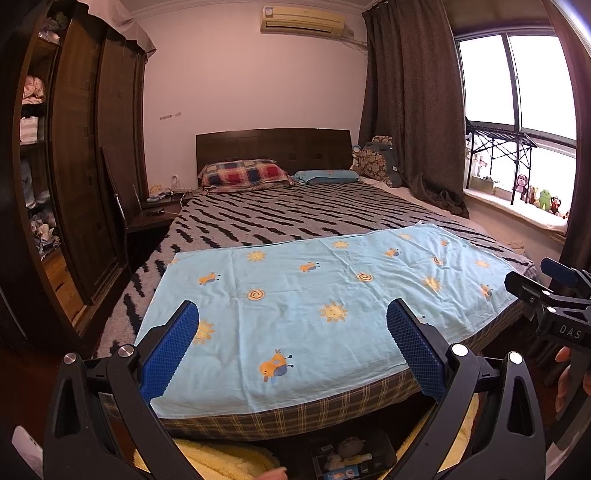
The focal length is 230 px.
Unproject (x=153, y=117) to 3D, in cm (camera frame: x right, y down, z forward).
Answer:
(-131.8, -113.5, 164.2)

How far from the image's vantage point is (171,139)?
1.772m

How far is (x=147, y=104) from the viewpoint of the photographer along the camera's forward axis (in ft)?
5.153

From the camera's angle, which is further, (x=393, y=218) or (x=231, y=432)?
(x=393, y=218)

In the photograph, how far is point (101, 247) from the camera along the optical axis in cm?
112.5

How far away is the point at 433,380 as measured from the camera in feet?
0.211

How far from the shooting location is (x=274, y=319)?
0.462 m

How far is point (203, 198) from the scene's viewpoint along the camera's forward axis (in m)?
1.497

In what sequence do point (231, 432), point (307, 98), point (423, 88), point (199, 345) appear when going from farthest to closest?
point (307, 98) > point (423, 88) > point (199, 345) > point (231, 432)

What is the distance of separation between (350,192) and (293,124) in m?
0.937

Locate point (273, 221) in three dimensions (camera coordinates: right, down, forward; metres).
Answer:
(-0.102, -0.087, 1.067)

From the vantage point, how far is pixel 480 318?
414mm

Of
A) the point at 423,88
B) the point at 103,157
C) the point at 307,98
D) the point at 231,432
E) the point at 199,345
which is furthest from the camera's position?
the point at 307,98

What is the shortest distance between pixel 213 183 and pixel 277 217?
773 mm

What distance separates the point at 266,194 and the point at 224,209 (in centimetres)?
38.3

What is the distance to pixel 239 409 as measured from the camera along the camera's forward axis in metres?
0.293

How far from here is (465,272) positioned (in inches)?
22.05

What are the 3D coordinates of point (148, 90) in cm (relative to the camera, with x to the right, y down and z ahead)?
(-138.0, -139.7, 151.3)

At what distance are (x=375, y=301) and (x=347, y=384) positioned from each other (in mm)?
215

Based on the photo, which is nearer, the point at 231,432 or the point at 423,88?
the point at 231,432

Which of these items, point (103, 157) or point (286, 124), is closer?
point (103, 157)

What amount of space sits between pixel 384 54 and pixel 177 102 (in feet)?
6.415

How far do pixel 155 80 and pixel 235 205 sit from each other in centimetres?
161.3
